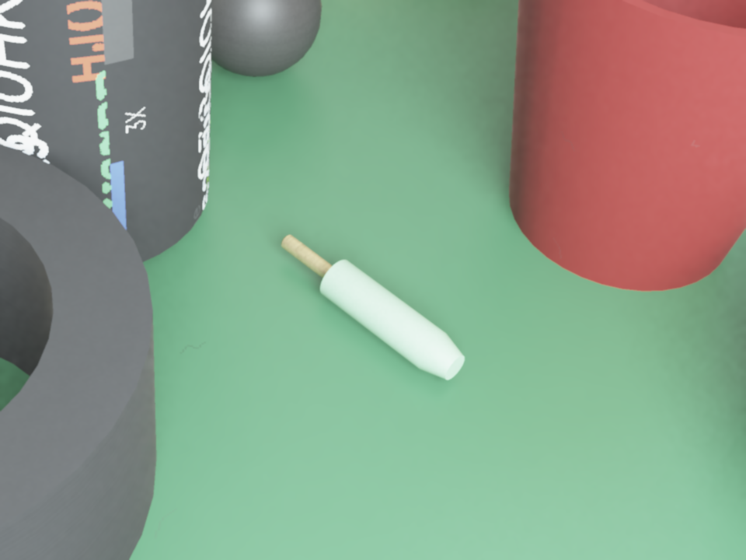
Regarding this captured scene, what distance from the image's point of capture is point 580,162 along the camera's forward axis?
0.293 m

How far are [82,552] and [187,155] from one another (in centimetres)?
10.6

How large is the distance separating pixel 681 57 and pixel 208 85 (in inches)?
4.37

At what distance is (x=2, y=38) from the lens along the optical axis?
24.5 centimetres

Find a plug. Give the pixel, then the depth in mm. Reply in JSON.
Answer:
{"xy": [382, 313], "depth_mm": 291}

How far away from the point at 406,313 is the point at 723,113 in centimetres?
8.6

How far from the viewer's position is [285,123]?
1.162 feet

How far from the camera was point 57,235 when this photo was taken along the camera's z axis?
243 mm

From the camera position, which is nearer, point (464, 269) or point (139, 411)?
point (139, 411)

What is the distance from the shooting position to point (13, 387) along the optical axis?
275mm

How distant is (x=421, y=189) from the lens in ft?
1.116

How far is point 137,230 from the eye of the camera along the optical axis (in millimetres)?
290

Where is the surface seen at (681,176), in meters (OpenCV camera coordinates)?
(0.073, -0.024, 0.284)

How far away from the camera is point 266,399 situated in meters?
0.281

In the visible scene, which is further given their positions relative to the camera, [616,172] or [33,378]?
[616,172]

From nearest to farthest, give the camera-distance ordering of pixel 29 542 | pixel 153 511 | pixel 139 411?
pixel 29 542
pixel 139 411
pixel 153 511

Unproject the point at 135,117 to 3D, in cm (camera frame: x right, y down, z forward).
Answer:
(-5.3, -3.6, 26.7)

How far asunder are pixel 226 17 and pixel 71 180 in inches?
4.09
